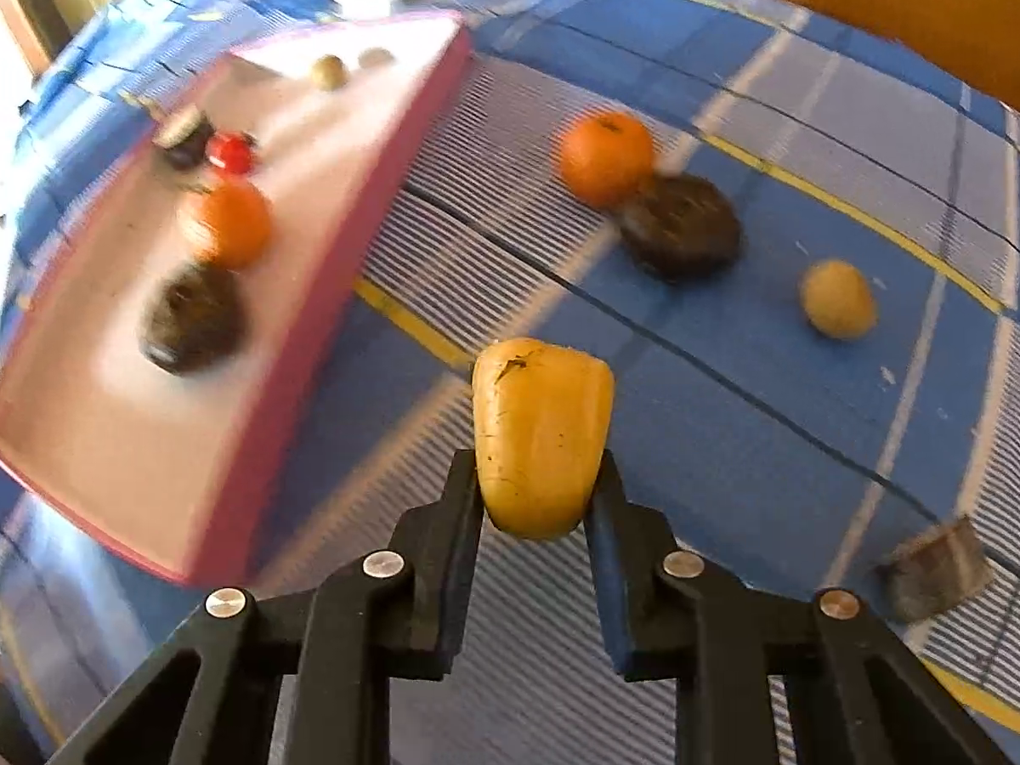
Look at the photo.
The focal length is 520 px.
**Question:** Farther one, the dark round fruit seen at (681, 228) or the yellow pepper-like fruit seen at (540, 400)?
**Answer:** the dark round fruit

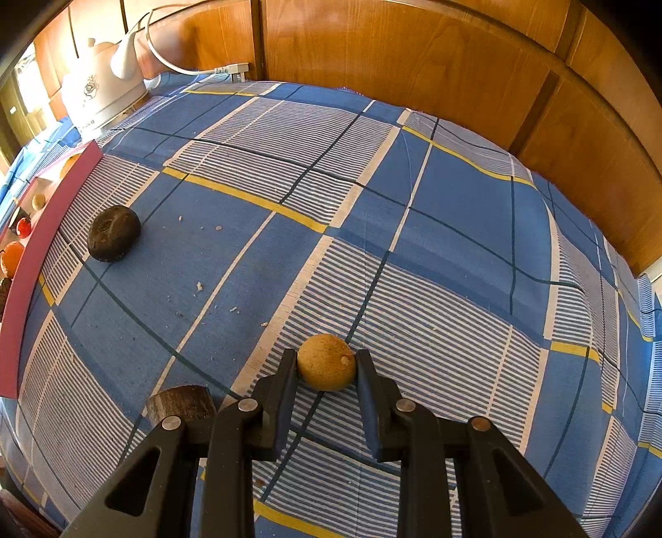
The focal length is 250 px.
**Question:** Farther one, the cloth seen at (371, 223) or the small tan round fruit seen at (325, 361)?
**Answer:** the cloth

